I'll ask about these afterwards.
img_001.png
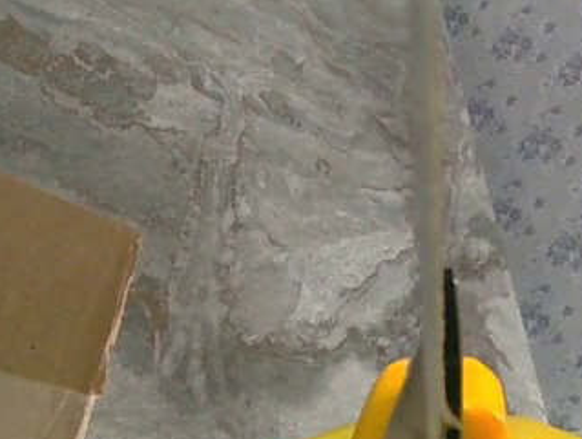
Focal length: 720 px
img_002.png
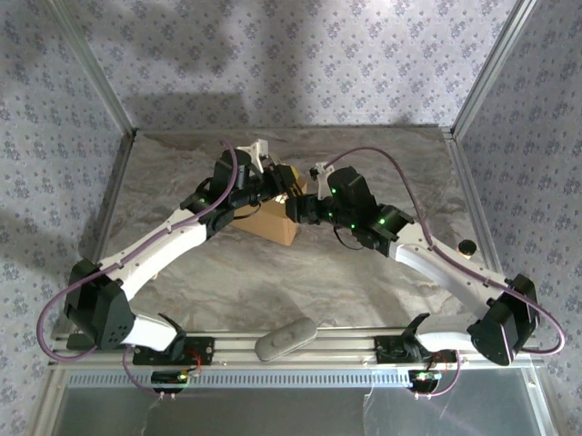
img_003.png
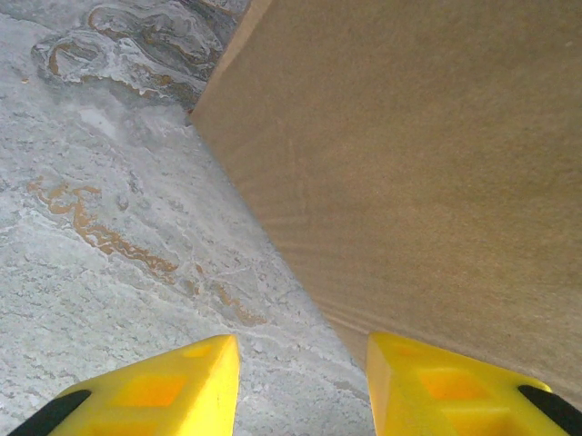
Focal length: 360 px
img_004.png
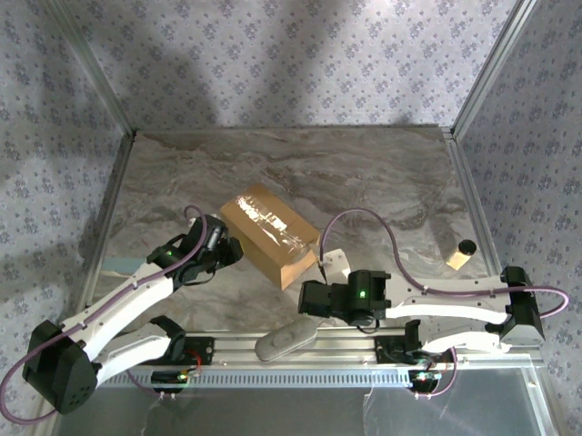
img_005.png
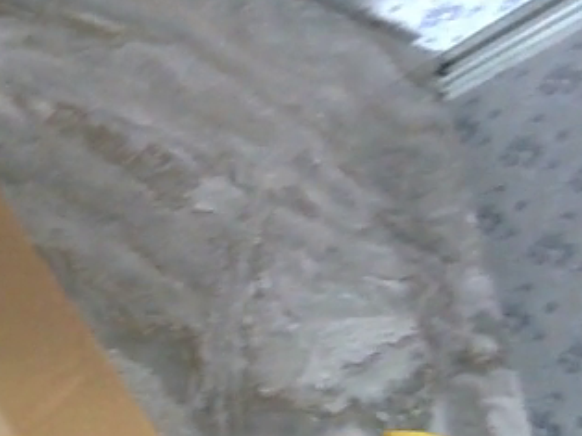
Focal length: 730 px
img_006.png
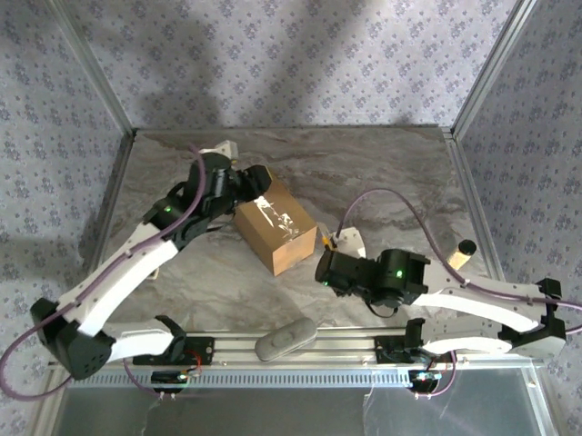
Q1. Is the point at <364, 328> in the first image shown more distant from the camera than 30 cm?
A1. yes

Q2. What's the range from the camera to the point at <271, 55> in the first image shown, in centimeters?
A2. approximately 51.5 cm

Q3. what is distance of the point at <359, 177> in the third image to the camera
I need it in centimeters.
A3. approximately 9.9 cm

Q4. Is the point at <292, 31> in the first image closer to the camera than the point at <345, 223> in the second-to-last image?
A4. yes

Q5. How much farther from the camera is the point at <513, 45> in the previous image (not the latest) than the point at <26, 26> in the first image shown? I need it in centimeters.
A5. 47.5 cm

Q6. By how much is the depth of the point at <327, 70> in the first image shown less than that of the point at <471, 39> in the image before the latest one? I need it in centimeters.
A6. 32.8 cm

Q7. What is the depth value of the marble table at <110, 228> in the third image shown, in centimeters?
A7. approximately 16.2 cm

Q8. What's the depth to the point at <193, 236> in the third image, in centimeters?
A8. approximately 17.7 cm

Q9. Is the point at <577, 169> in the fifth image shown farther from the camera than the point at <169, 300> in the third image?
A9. yes

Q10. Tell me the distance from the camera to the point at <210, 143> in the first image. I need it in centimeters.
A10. approximately 45.4 cm

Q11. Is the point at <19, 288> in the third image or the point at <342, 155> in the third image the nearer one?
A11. the point at <342, 155> in the third image

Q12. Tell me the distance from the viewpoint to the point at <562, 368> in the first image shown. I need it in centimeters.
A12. approximately 71.0 cm

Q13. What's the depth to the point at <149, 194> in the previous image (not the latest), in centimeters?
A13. approximately 49.2 cm

